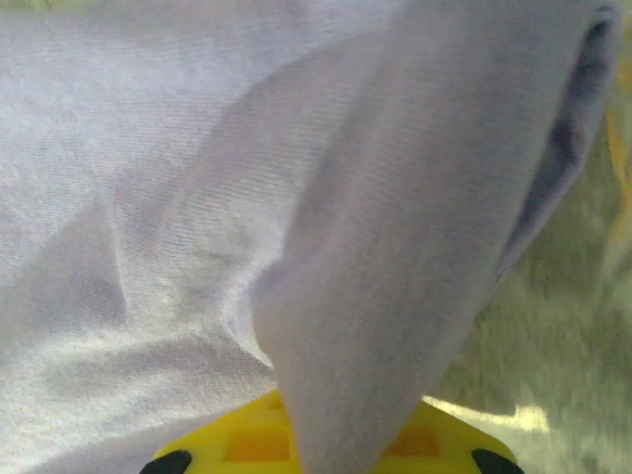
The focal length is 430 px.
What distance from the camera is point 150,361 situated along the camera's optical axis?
0.368 feet

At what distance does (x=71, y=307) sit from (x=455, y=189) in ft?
0.34

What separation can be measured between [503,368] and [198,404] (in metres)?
0.08

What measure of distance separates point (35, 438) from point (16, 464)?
0.02 meters

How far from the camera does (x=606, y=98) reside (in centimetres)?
7.1

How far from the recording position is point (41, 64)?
0.348 ft

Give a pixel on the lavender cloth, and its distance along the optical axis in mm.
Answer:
[411,253], 78 mm

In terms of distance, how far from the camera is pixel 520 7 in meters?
0.07

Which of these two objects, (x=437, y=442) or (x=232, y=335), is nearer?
(x=437, y=442)

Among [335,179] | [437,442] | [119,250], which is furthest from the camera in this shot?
[119,250]

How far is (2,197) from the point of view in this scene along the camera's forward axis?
0.12 meters

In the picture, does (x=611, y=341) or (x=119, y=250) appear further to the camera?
(x=119, y=250)

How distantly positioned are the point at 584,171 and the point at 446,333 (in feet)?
0.13

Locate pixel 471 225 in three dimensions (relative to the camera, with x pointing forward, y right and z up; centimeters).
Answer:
(7.6, 2.8, 0.2)

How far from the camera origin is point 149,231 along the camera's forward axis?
0.338 ft

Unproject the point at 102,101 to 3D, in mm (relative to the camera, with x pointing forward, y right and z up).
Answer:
(103, -51, 33)

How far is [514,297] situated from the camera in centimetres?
8.5

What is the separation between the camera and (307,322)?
0.280 feet
